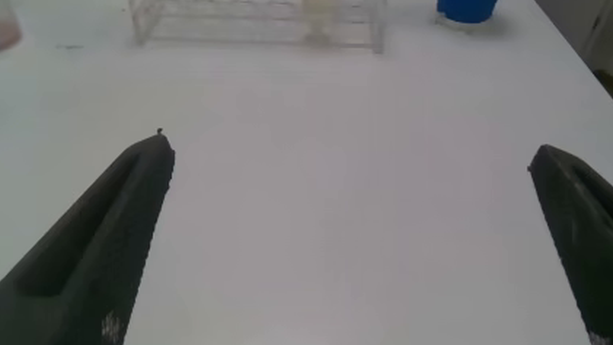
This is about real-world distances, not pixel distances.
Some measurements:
distance the spot at (306, 192) and the spot at (446, 56)
A rough figure will do. Say it as you would aloud.
Twenty-three centimetres.
How far into the scene is the spot at (524, 176), counting from the camera? A rough figure will do. Say it as you would aloud.
Thirty-three centimetres.
When you look at this photo, can you tell me which of the two, the spot at (446, 56) or the spot at (306, 192), is positioned farther away from the camera that took it?
The spot at (446, 56).
How far does the camera sit from the spot at (488, 197)? A rough figure will do. Say it as you would aloud.
Thirty-one centimetres.
